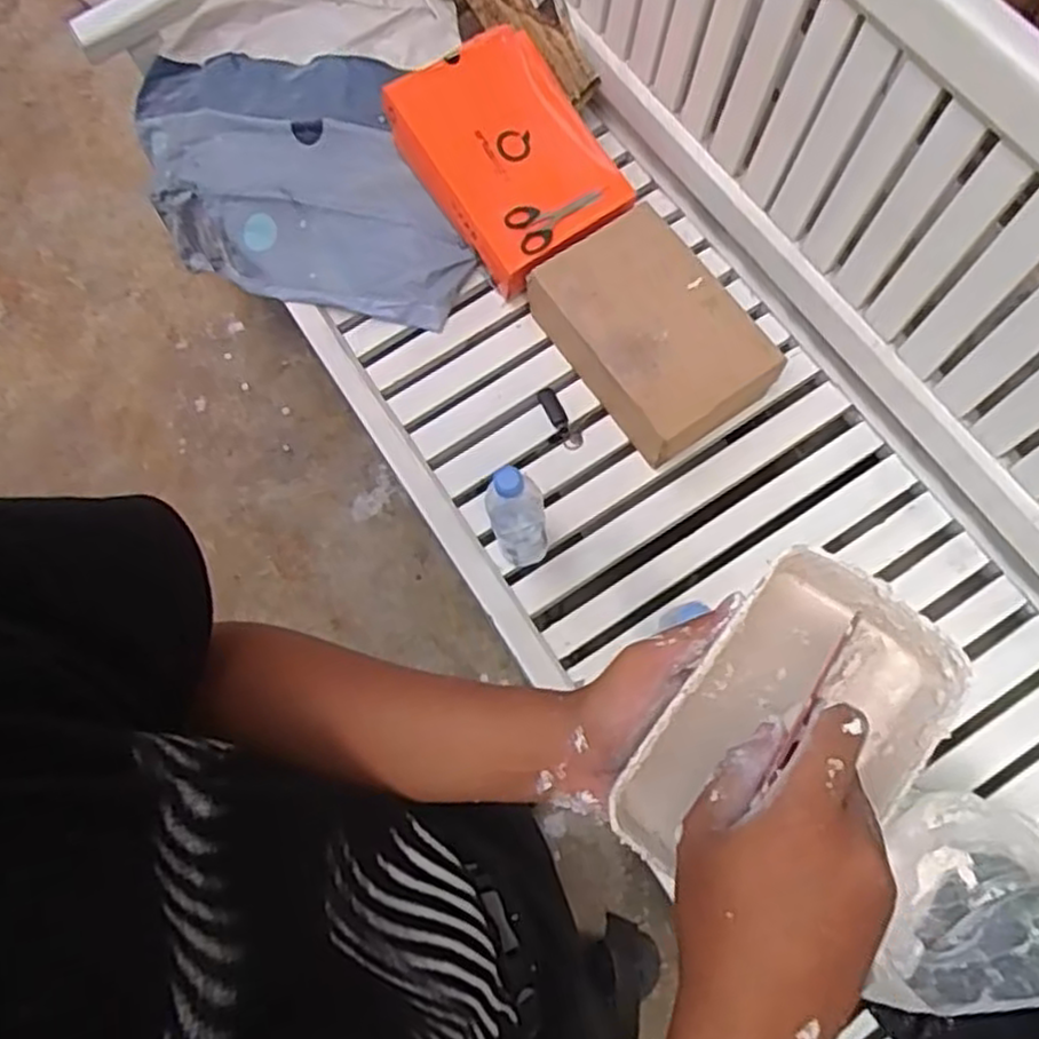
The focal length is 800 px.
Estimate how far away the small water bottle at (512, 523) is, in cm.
99.0
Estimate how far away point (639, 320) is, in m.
1.055
